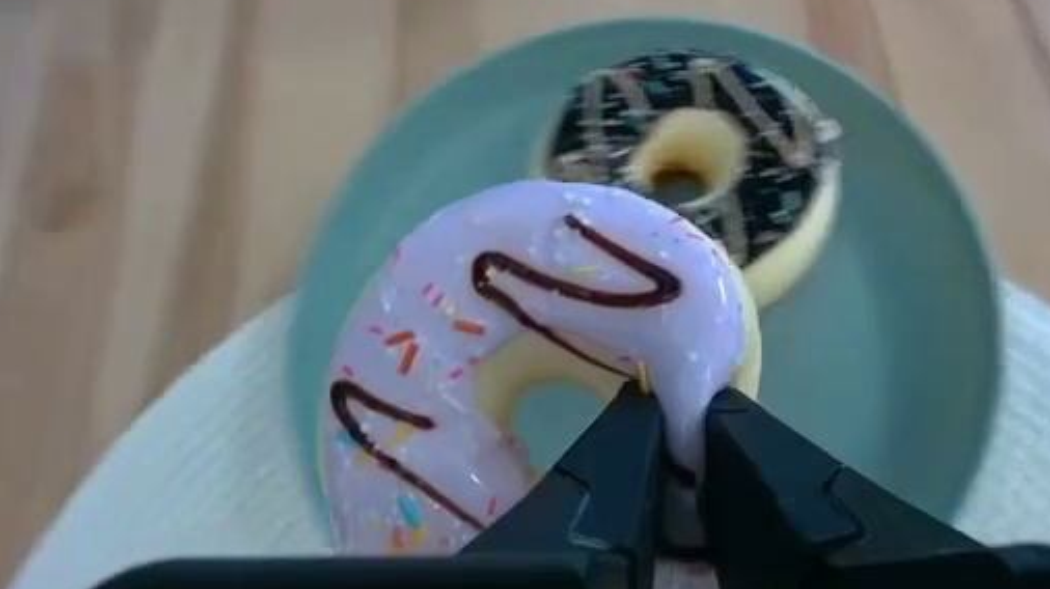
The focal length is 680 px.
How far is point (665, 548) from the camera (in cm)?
9.4
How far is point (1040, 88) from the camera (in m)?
0.211
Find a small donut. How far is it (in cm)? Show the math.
Pixel: (692, 129)
Endpoints: (583, 79), (828, 227)
Apparent size = √((828 - 583)² + (227 - 79)²) = 286 px
Physical size ≈ 7.8 cm
Depth = focal length · physical size / apparent size = 680 · 7.8 / 286 = 18.5 cm
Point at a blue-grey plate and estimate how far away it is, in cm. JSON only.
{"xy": [880, 330], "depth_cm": 18.7}
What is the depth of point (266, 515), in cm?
19.0
